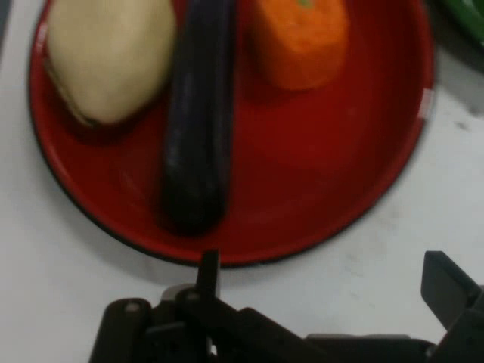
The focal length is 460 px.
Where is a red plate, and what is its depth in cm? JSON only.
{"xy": [326, 174], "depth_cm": 28.6}
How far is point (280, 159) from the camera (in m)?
0.292
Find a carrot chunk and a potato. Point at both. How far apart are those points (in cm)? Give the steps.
Carrot chunk: at (302, 38), depth ≈ 25.7 cm
Potato: at (109, 60), depth ≈ 26.0 cm
Difference in the image plane ≈ 10.9 cm
Depth difference = 26.0 − 25.7 = 0.3 cm
Straight-line distance = √(difference in the image plane² + depth difference²) = √(10.9² + 0.3²) = 10.9 cm
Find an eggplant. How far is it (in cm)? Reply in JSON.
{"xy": [197, 128], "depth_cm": 26.0}
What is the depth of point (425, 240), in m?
0.276
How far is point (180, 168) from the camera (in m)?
0.257
